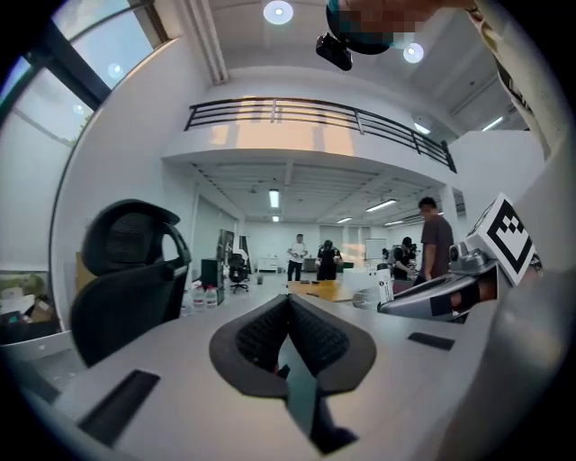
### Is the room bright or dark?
Bright

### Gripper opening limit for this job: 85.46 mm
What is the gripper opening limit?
85.46 mm

### Need to know the nearer one: the spot at pixel column 337, row 114 or the spot at pixel column 201, row 299.
The spot at pixel column 337, row 114.

### Need depth of the railed balcony @ column 315, row 112 from the camera.
2.00 meters.

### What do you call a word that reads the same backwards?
A palindrome

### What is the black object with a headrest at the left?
An office chair

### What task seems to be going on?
A gripper is held over a mostly clear tabletop, but the exact task isn't clear.

### Compute the norm of the vector from the railed balcony @ column 315, row 112 to the spot at pixel column 359, row 182.
1.92 meters.

